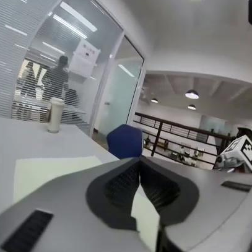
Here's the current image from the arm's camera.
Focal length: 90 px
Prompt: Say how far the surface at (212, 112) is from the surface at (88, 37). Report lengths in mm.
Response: roughly 5717 mm

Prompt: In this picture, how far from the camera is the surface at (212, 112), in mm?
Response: roughly 3615 mm

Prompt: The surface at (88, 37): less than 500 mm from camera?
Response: no

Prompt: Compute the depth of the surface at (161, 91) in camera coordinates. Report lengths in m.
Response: roughly 5.354 m

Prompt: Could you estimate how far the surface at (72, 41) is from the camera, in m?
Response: roughly 0.759 m

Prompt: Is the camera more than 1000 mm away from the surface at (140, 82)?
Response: yes

